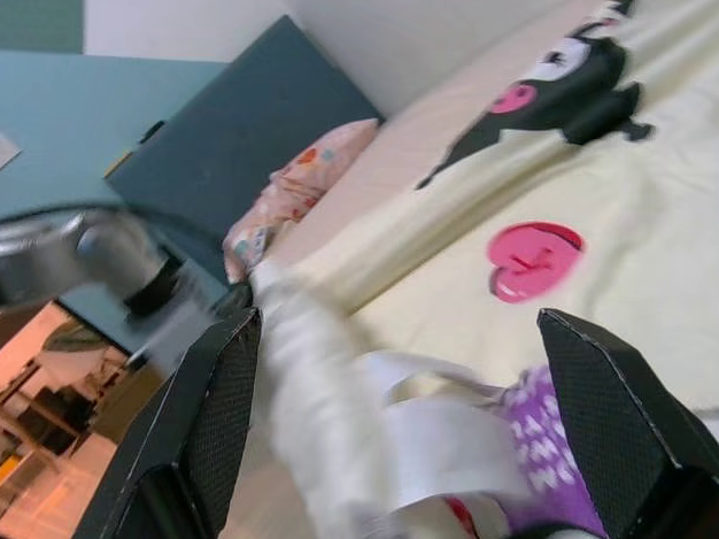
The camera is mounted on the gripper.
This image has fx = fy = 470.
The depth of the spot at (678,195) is 29 centimetres.
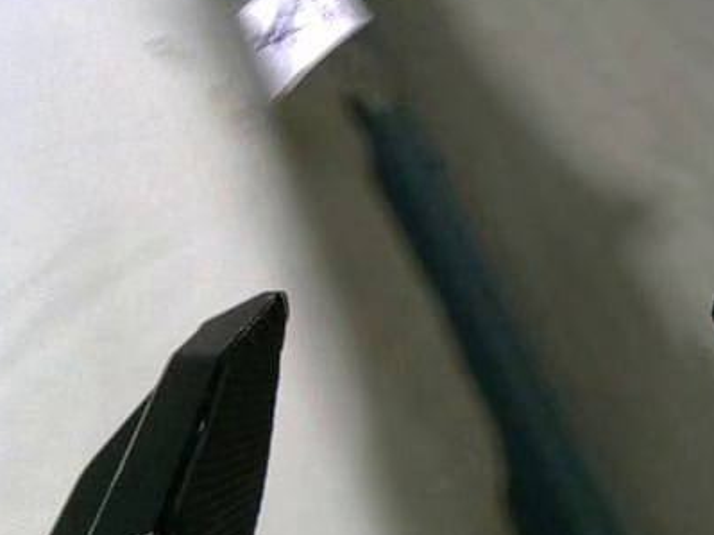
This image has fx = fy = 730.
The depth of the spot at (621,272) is 79 centimetres.
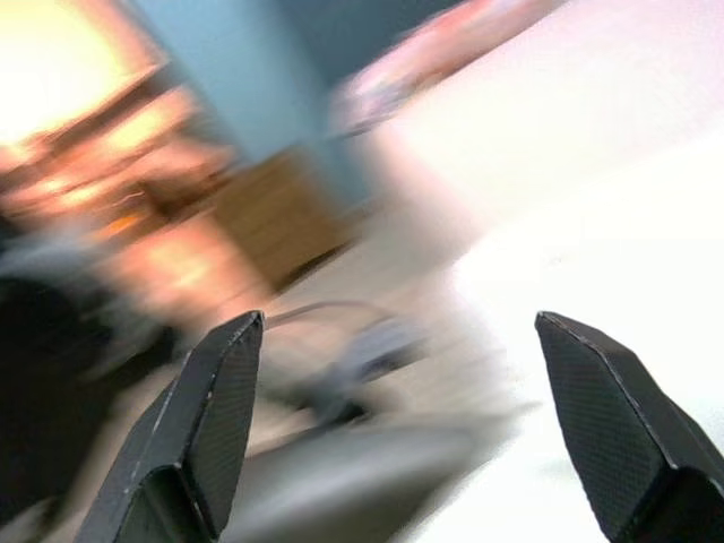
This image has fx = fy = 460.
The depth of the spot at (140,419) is 7 centimetres.
